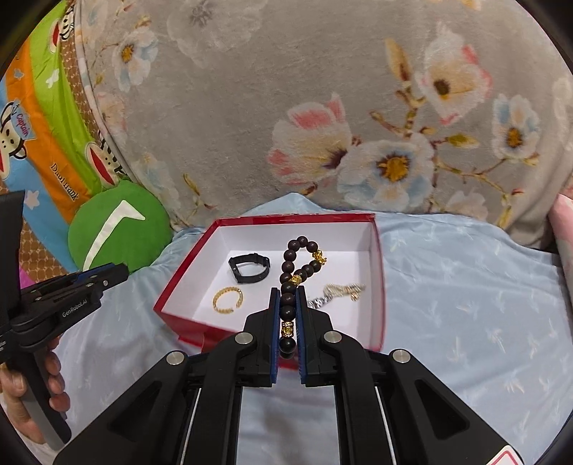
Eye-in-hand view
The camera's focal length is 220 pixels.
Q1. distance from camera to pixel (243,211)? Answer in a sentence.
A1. Measured from the camera, pixel (243,211) is 56.2cm away.

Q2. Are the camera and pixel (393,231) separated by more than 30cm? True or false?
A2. True.

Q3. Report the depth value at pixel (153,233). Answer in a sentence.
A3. Pixel (153,233) appears at a camera distance of 57.8cm.

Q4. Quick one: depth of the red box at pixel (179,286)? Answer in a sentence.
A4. Measured from the camera, the red box at pixel (179,286) is 34.9cm away.

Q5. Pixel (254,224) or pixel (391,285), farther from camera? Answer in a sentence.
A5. From the camera's viewpoint, the farther of pixel (254,224) and pixel (391,285) is pixel (254,224).

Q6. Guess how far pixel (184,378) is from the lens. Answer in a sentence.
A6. The estimated depth of pixel (184,378) from the camera is 5.4cm.

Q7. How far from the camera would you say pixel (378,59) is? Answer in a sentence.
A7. Pixel (378,59) lies at roughly 25.0cm from the camera.

